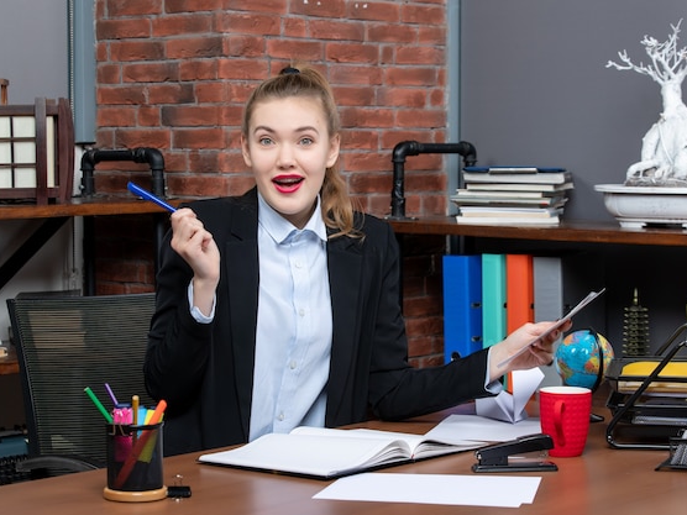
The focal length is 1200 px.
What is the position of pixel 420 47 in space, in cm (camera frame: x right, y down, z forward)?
(25, -68, 388)

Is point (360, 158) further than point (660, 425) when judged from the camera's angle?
Yes

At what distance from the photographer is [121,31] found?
370cm

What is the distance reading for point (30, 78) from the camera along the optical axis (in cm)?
366

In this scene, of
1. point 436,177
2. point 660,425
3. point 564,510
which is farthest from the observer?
point 436,177

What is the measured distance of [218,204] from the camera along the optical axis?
2.33m

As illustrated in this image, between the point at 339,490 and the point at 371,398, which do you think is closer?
the point at 339,490

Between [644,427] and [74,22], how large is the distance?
2414mm

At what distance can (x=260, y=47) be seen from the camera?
3468 mm

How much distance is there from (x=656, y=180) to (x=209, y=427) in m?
1.46

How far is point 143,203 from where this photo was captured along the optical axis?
3375mm

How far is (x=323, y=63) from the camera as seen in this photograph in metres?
3.63

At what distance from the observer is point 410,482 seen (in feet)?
5.61

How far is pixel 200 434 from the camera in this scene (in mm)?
2236

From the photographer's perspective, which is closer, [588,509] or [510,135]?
[588,509]

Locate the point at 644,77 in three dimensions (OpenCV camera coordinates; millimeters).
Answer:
(861, -516, 3438)

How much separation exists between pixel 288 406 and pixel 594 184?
5.35 feet

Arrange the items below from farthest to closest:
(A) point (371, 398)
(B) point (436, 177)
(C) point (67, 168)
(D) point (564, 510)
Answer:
(B) point (436, 177)
(C) point (67, 168)
(A) point (371, 398)
(D) point (564, 510)

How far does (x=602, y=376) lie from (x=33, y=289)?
210 cm

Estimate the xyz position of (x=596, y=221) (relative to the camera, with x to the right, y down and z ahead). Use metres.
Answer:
(0.73, -0.10, 3.49)

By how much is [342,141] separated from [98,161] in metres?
0.74

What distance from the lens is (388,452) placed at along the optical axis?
5.92ft

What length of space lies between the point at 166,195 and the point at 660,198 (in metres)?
1.43
